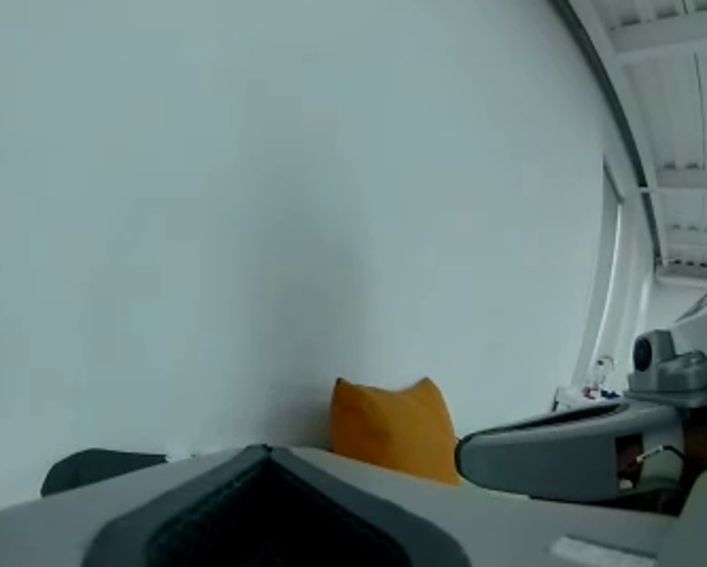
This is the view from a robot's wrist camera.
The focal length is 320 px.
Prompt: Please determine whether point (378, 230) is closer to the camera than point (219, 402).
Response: no

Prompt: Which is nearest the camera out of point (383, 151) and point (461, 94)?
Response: point (383, 151)

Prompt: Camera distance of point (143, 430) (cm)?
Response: 40.5 cm

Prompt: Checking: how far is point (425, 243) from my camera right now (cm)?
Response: 76.5 cm

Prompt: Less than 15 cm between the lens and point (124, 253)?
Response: no

